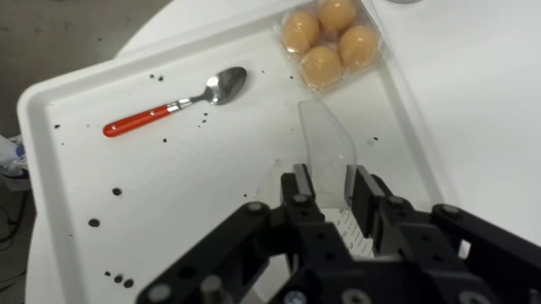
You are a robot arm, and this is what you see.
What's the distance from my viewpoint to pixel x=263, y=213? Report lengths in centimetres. 11.8cm
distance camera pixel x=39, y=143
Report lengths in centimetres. 38.0cm
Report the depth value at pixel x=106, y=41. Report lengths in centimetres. 129.2cm
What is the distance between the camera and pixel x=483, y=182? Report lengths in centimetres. 36.1cm
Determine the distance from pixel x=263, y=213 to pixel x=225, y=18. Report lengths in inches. 13.8in
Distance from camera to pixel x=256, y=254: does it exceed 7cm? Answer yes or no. yes
